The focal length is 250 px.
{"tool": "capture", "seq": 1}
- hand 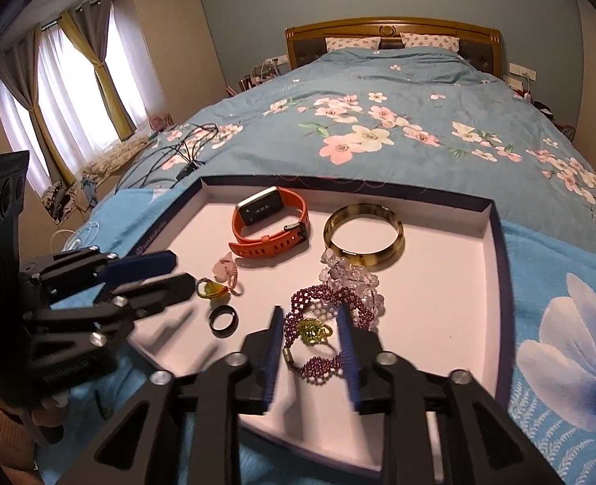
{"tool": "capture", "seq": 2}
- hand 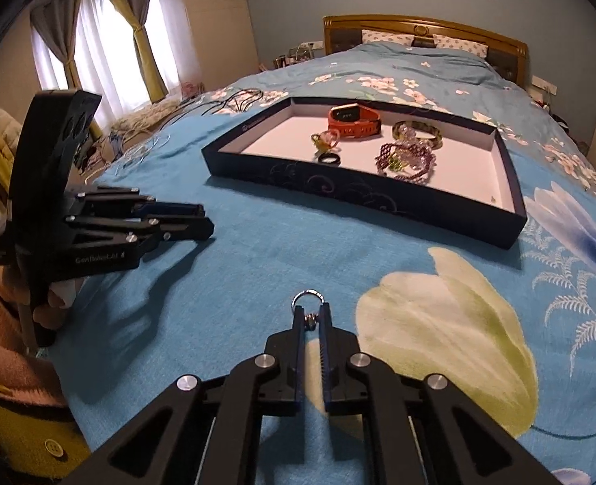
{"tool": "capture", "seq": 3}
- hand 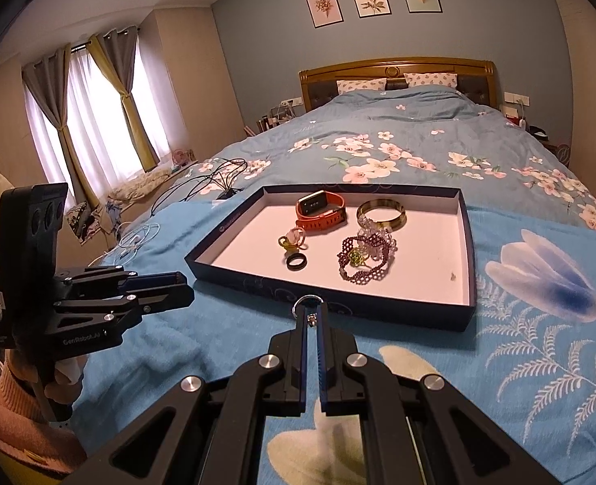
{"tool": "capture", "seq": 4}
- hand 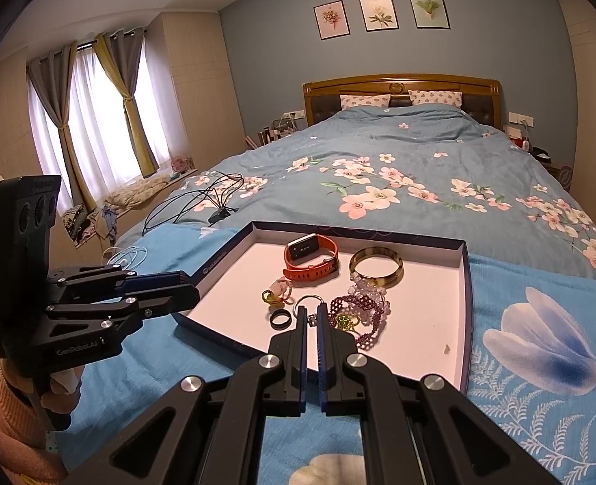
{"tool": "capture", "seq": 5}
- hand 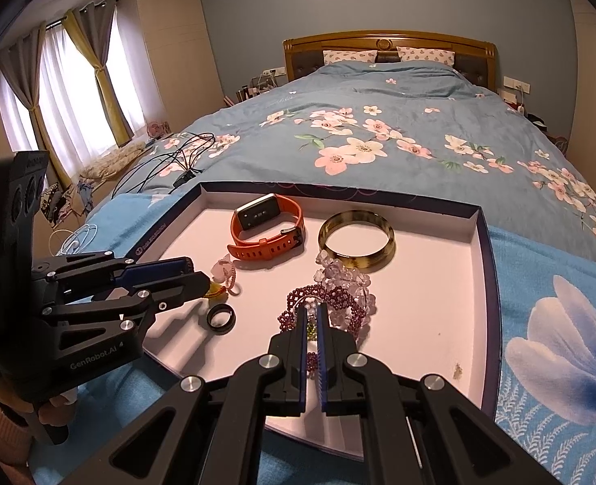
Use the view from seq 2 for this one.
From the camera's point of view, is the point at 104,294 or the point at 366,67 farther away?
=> point at 366,67
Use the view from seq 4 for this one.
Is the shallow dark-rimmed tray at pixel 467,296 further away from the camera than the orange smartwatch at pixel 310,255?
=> No.
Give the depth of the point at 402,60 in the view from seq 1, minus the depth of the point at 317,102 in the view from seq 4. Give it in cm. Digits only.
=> -91.7
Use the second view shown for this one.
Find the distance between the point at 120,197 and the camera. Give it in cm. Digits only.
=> 16.3
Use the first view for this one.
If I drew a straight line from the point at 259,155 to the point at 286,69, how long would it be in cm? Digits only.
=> 214.9
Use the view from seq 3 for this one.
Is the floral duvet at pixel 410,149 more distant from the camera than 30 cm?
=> Yes.
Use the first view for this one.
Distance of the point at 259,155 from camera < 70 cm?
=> Yes.
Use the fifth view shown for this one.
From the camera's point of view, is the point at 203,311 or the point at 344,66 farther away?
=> point at 344,66
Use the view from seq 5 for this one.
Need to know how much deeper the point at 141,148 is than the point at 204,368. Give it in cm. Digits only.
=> 170.5
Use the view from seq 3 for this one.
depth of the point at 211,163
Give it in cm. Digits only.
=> 116.8
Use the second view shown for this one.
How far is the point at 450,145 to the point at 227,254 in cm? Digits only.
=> 26.8
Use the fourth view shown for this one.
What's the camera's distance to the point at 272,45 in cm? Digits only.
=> 202.0
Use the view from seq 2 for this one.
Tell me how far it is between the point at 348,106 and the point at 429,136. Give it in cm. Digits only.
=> 11.0
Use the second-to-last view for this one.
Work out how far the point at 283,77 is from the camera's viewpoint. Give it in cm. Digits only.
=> 219.3
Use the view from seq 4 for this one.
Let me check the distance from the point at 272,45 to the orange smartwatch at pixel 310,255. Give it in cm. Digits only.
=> 271.2
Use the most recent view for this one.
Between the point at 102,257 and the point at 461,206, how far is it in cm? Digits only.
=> 28.4
